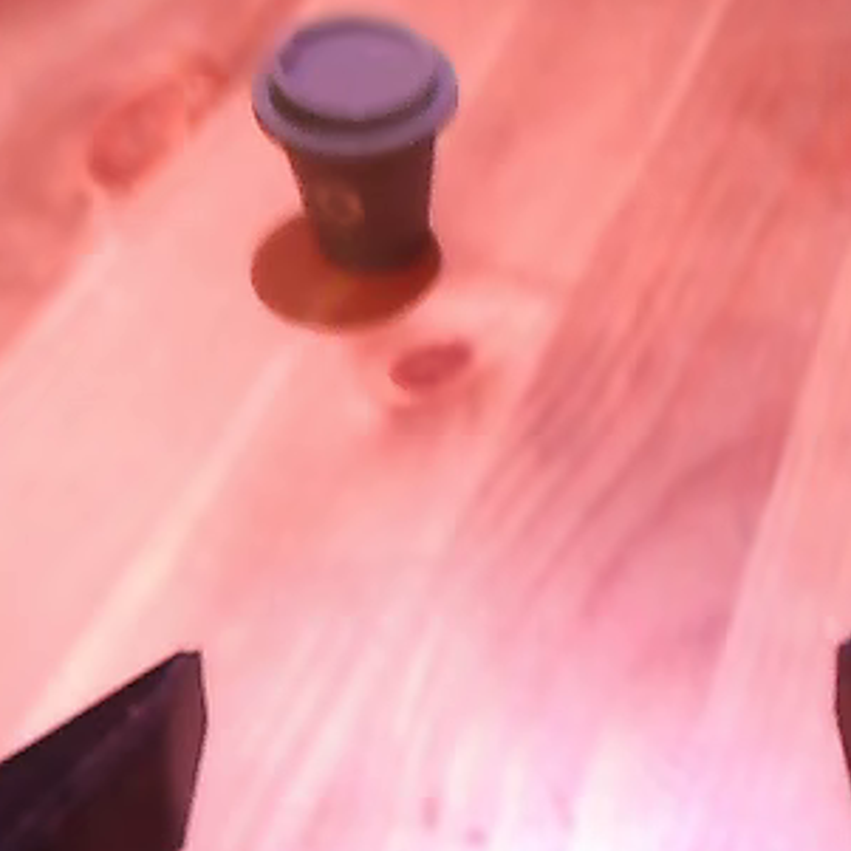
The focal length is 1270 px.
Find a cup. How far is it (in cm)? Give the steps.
Location: (351, 94)
Endpoints: (325, 253), (370, 17)
Size in the image = √((370 − 325)² + (253 − 17)²) = 240 px
True size ≈ 4.5 cm
Distance from the camera = focal length × true size / size in the image = 1270 × 4.5 / 240 = 23.8 cm
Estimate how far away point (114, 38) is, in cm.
30.1
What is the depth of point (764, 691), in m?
0.191
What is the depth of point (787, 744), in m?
0.185
